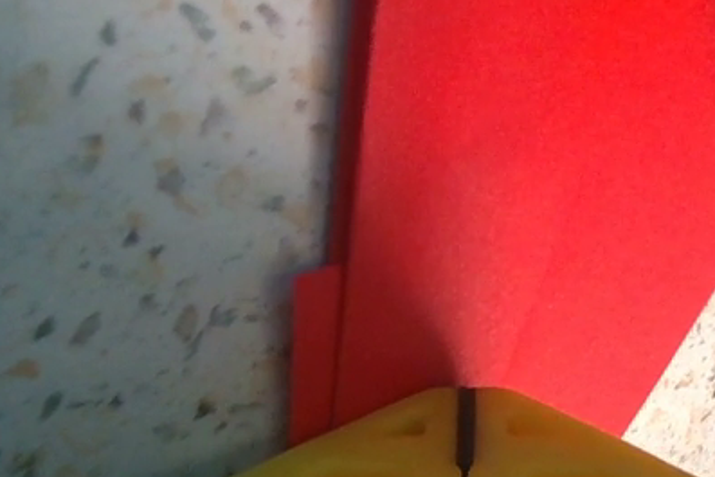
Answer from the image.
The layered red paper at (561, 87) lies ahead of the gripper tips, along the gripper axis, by 0.022 metres.
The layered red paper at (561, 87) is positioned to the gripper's right.
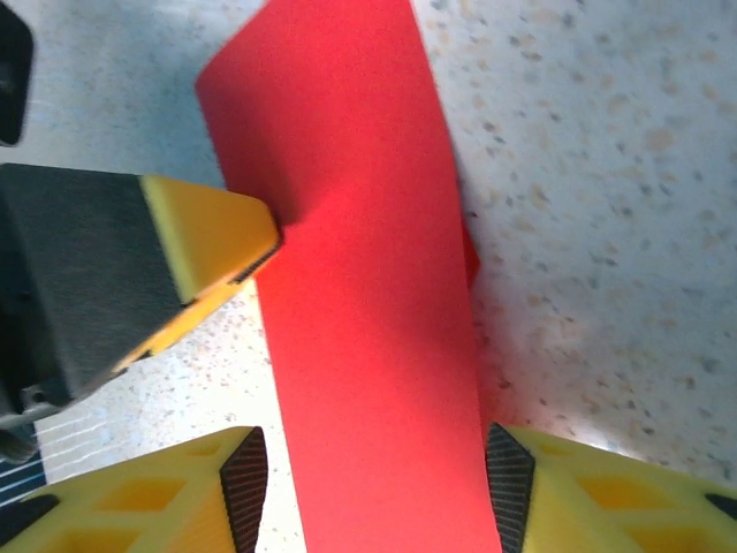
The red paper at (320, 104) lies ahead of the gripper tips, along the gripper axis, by 0.080 metres.
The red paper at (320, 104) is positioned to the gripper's left.
